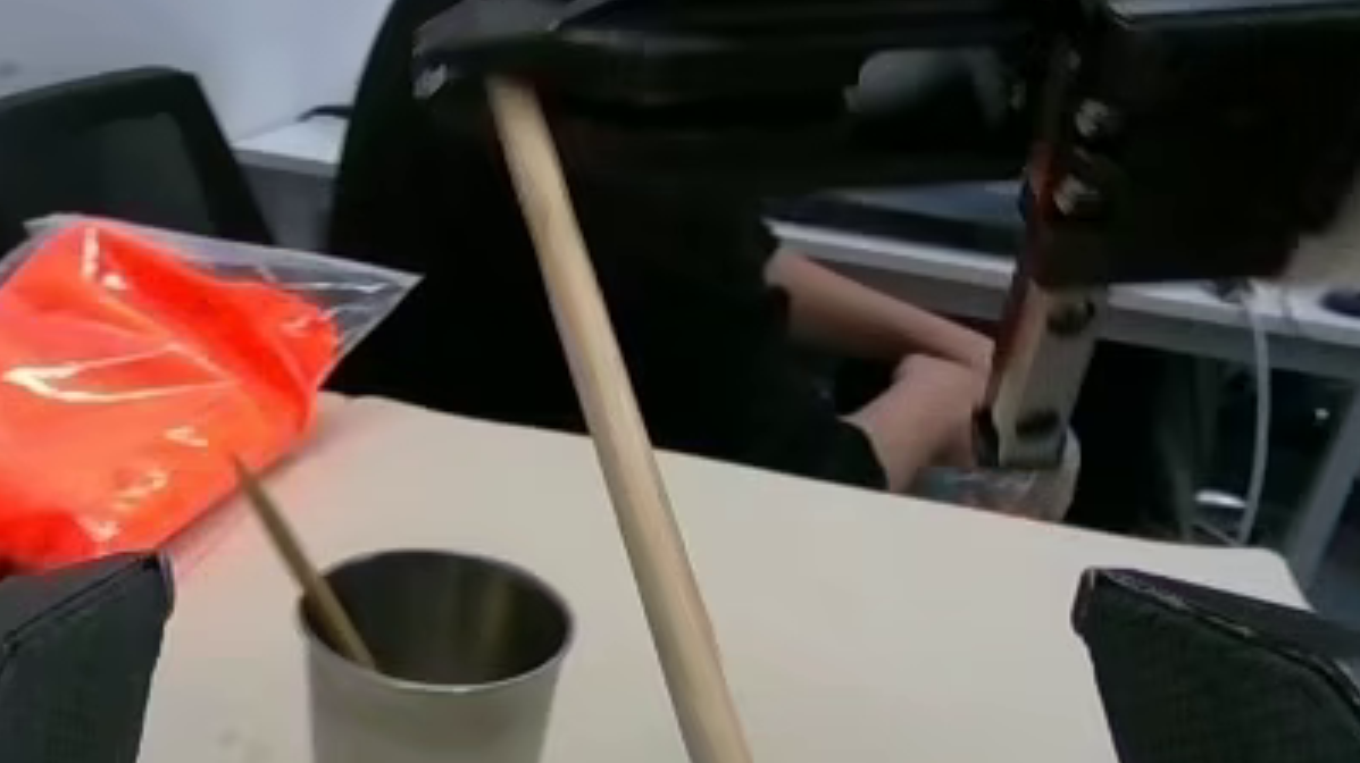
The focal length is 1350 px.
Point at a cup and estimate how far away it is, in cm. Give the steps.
Position in the image: (424, 734)
Endpoints: (315, 759), (540, 759)
Apparent size = 540 - 315 = 225 px
Actual size: about 5.0 cm
Distance from the camera = focal length * actual size / apparent size = 1350 * 5.0 / 225 = 30.0 cm
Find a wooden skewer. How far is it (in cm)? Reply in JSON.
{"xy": [676, 608], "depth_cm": 12.4}
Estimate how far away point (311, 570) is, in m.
0.306
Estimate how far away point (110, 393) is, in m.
0.533
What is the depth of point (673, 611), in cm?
12.4
